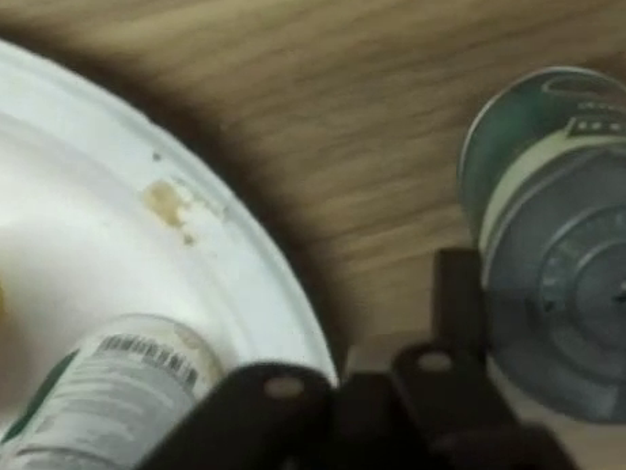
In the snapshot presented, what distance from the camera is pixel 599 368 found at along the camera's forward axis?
15.2cm

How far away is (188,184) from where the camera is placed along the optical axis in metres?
0.218

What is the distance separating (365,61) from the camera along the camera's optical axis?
0.733ft

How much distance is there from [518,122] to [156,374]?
3.96 inches

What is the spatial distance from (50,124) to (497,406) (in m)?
0.134

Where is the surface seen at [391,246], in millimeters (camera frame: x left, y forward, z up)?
(-19, 240, -3)

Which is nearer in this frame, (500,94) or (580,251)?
(580,251)

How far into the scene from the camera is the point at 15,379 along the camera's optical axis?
26.2 cm

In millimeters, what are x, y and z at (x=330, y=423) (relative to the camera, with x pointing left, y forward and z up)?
(-2, 119, -22)

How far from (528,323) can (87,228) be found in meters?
0.127

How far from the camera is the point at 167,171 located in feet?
0.713

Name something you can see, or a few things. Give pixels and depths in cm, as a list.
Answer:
- green can (615, 254): 14.5 cm

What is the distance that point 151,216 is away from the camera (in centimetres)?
22.6

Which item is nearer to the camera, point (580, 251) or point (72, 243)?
point (580, 251)

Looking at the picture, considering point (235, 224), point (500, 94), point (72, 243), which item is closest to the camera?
point (500, 94)

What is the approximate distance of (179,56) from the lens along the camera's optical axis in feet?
0.748

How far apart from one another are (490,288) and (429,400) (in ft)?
0.121

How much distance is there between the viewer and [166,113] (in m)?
0.233
